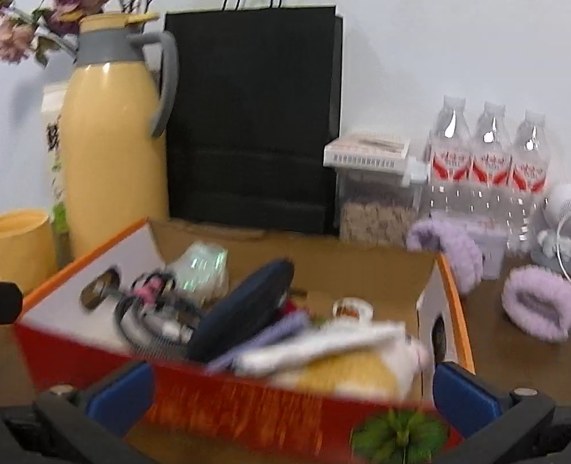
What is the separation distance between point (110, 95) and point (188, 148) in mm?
169

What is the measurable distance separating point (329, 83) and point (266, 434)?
16.27 inches

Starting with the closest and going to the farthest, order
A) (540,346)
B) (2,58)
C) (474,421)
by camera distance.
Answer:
(474,421), (540,346), (2,58)

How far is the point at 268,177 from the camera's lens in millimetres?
579

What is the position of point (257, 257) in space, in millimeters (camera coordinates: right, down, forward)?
(-30, 28, 462)

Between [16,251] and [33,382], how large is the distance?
190 mm

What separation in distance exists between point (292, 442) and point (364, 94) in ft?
1.709

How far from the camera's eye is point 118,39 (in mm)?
444

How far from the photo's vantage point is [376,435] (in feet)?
0.744

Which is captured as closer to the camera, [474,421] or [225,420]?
[474,421]

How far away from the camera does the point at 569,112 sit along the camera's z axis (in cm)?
54.1

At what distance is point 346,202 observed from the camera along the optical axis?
1.824 feet

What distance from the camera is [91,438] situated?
0.215 ft

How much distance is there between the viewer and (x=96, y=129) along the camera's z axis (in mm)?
453

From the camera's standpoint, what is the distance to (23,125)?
78.8 centimetres

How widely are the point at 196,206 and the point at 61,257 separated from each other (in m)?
0.212

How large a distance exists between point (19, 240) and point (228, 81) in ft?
1.111

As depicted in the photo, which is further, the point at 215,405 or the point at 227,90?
the point at 227,90

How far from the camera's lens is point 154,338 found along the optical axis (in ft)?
1.013

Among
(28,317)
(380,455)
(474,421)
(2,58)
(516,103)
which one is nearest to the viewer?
(474,421)

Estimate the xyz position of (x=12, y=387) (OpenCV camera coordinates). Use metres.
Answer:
(-0.234, 0.127, 0.292)

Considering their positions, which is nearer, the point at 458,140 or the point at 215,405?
the point at 215,405

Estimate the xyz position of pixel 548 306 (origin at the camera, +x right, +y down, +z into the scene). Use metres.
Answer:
(0.278, 0.074, 0.385)
